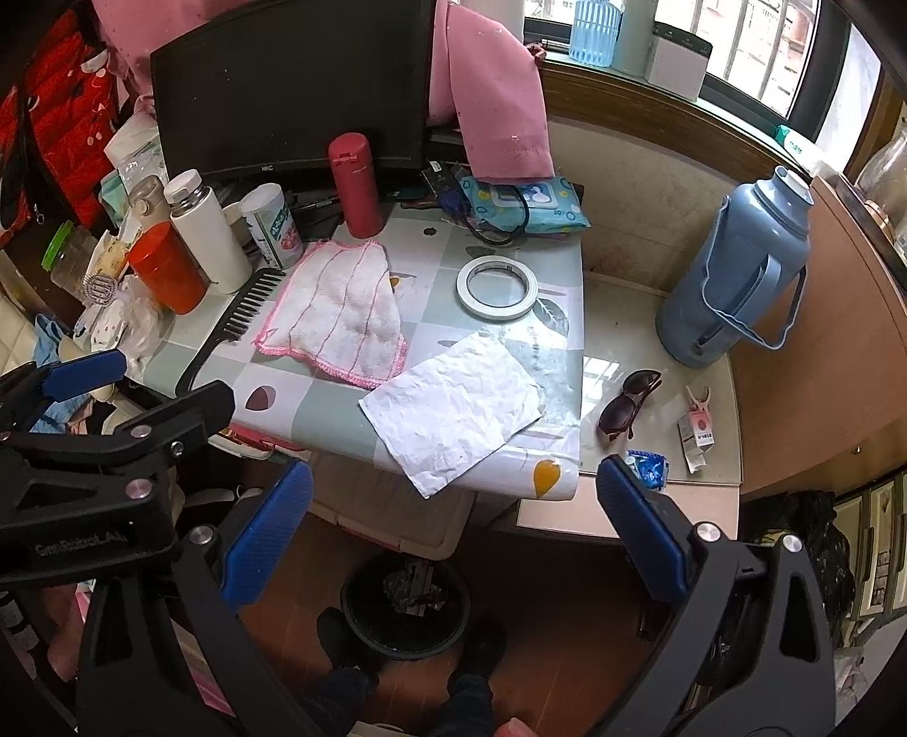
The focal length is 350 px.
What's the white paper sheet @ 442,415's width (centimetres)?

16.5 cm

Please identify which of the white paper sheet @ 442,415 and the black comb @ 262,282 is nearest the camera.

the white paper sheet

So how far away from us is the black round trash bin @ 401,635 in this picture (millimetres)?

622 mm

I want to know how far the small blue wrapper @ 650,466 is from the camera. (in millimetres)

427 mm

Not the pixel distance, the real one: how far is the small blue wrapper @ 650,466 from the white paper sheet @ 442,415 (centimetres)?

31.7 cm

